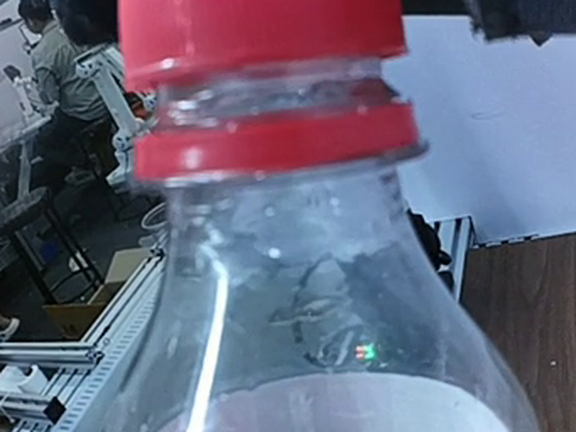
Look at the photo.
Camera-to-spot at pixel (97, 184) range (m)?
approximately 3.8 metres
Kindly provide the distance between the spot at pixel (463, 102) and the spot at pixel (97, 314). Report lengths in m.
approximately 1.3 metres
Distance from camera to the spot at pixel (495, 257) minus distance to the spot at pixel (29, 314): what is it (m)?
approximately -2.2 metres
